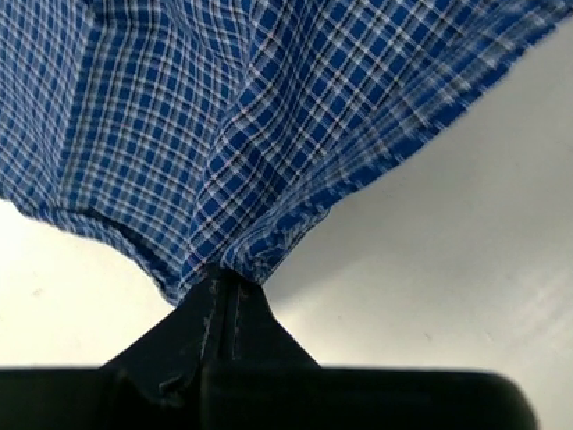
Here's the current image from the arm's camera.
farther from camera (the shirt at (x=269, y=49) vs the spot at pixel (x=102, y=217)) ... the spot at pixel (x=102, y=217)
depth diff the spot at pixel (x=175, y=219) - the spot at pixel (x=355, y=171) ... 44 mm
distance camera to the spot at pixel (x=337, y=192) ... 151 mm
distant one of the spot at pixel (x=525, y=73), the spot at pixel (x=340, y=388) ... the spot at pixel (x=525, y=73)
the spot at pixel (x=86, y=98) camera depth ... 186 mm
